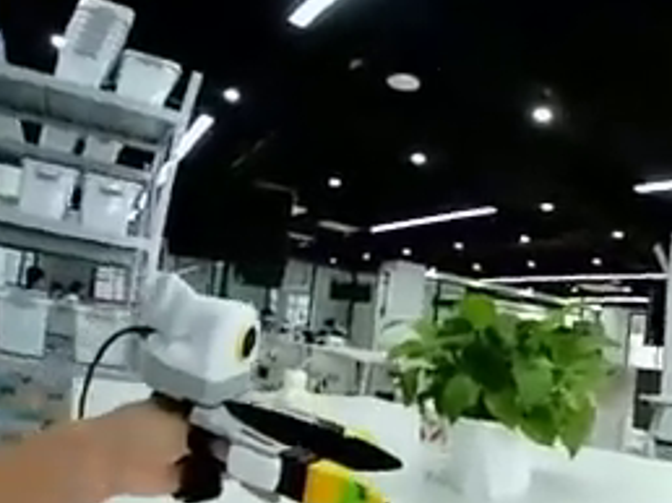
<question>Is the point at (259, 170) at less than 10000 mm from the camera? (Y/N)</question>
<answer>Y</answer>
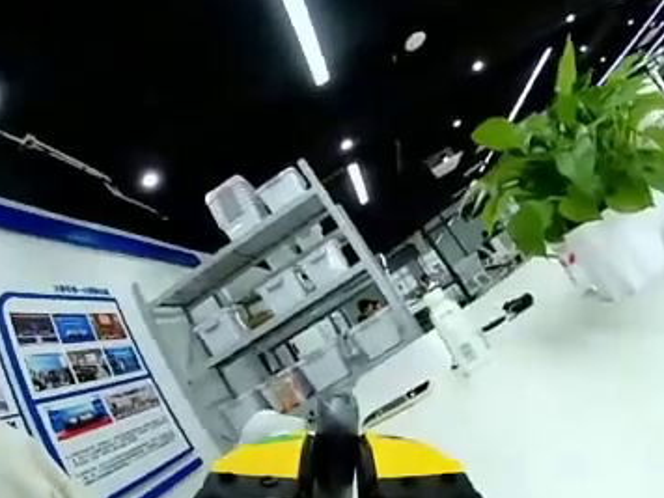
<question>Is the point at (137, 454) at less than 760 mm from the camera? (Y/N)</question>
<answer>N</answer>
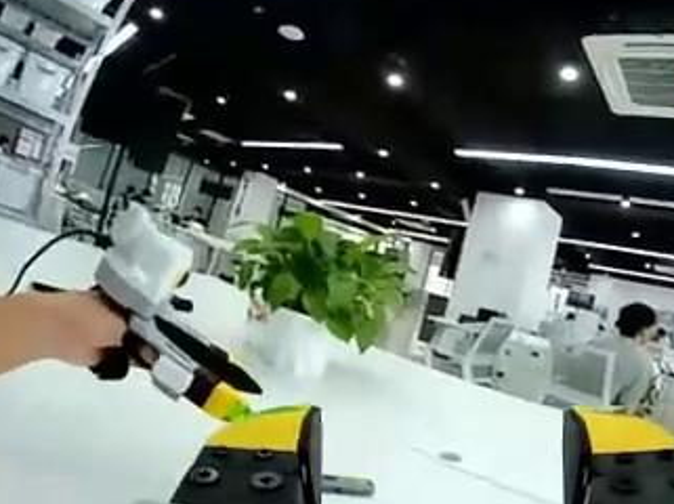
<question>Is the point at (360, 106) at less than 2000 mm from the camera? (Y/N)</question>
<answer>N</answer>
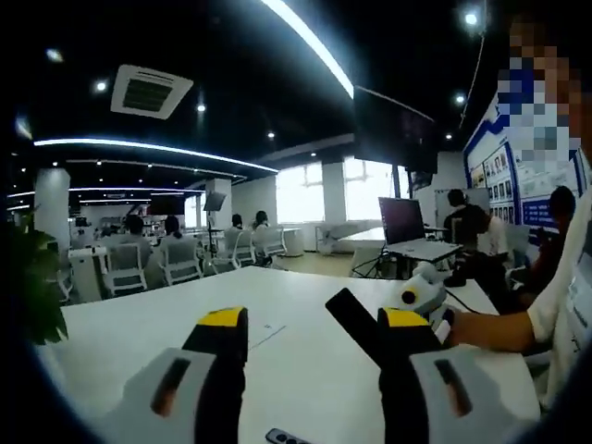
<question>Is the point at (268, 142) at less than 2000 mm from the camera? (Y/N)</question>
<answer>N</answer>
